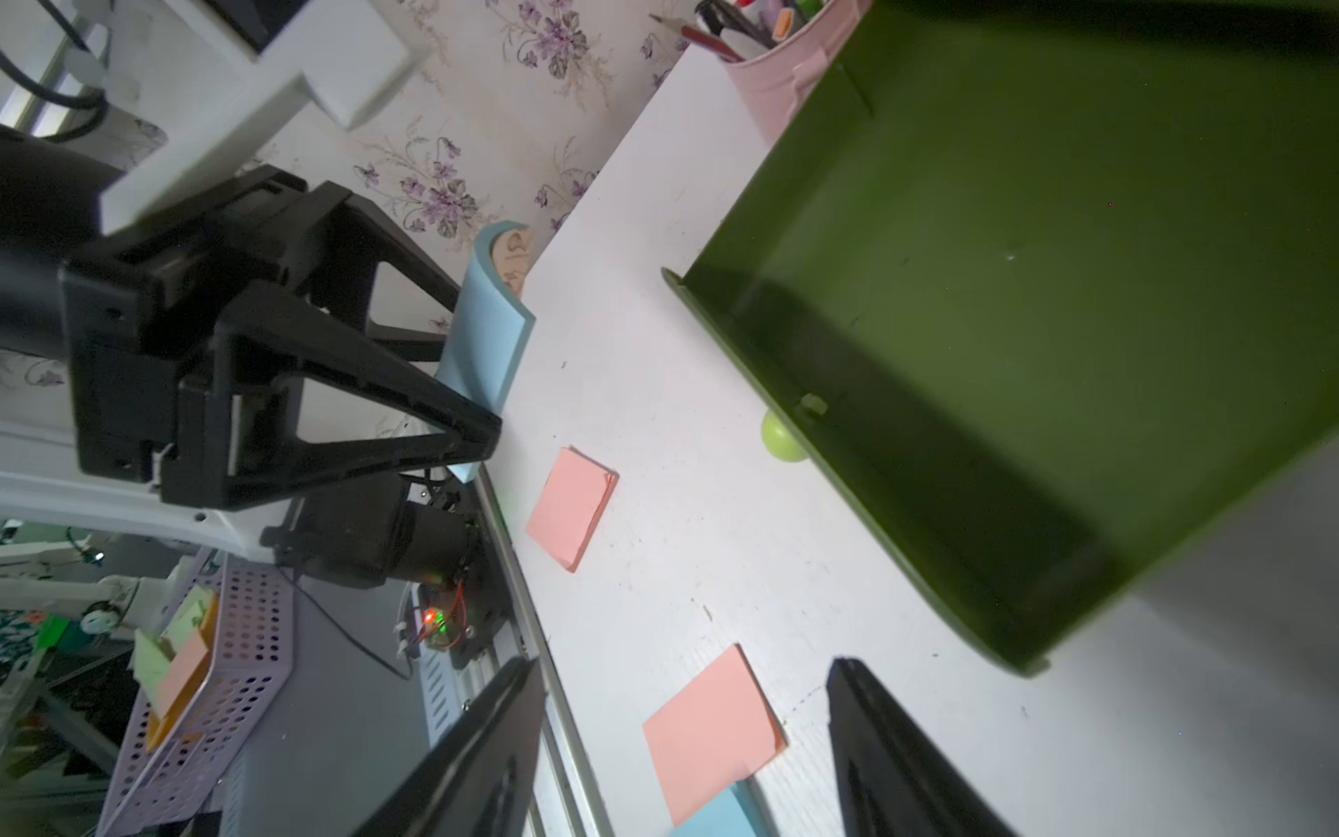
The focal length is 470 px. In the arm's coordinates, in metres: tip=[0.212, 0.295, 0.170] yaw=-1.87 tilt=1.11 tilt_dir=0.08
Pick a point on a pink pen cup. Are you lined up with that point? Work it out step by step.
Pink pen cup: pixel (774, 79)
Going straight down, the gripper lands at: (893, 697)
Error right in the image ≈ 0.023 m (measured in the arm's xy plane; from this camera angle, the point appears left of the landing spot)
Error up in the image ≈ 0.283 m
Image right, in the arm's axes = (cos(yaw), sin(yaw)) = (cos(-1.87), sin(-1.87)) = (-0.295, -0.956)
Image up, in the arm's axes = (-sin(yaw), cos(yaw)) = (0.956, -0.295)
Move = error right * image right + error up * image up = 0.023 * (-0.295, -0.956) + 0.283 * (0.956, -0.295) = (0.264, -0.105) m
New position = tip + move = (0.212, 0.295) + (0.264, -0.105) = (0.476, 0.190) m
Distance to move = sqrt(0.264^2 + (-0.105)^2) = 0.284 m
Lined up (within 0.02 m)? 0.284 >= 0.02, so no
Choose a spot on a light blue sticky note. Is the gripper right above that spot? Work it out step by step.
Light blue sticky note: pixel (490, 318)
Going straight down, the gripper lands at: (893, 697)
Error right in the image ≈ -0.058 m
Error up in the image ≈ 0.100 m
Image right, in the arm's axes = (cos(yaw), sin(yaw)) = (cos(-1.87), sin(-1.87)) = (-0.295, -0.956)
Image up, in the arm's axes = (-sin(yaw), cos(yaw)) = (0.956, -0.295)
Move = error right * image right + error up * image up = -0.058 * (-0.295, -0.956) + 0.100 * (0.956, -0.295) = (0.113, 0.026) m
New position = tip + move = (0.212, 0.295) + (0.113, 0.026) = (0.325, 0.321) m
Distance to move = sqrt(0.113^2 + 0.026^2) = 0.116 m
Lined up (within 0.02 m)? 0.116 >= 0.02, so no
